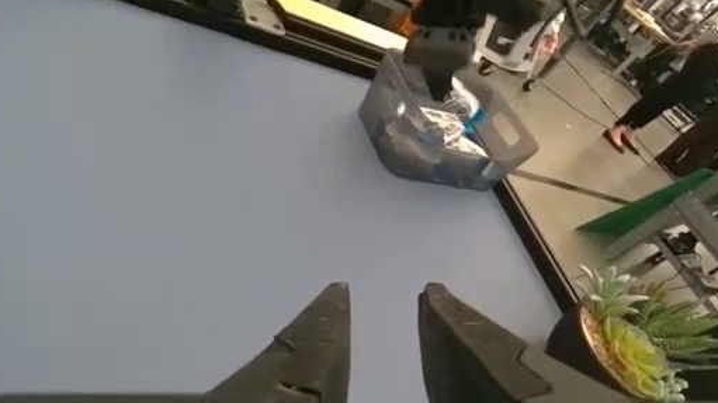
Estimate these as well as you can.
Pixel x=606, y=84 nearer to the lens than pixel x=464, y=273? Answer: no
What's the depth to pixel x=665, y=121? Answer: 431.1 centimeters
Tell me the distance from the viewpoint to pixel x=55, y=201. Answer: 28.5 centimeters
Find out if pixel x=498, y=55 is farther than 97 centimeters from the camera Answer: yes
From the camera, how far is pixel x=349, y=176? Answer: 46.5 centimeters
